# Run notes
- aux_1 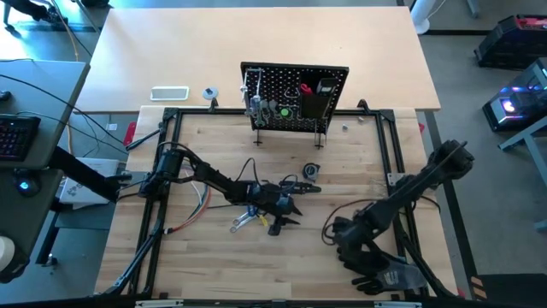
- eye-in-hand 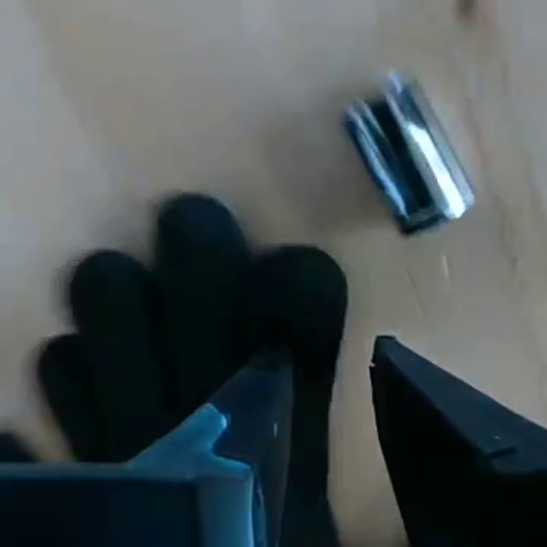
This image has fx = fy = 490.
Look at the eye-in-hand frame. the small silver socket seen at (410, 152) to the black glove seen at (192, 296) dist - 2.2 inches
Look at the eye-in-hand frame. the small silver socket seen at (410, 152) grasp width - 0.7 inches
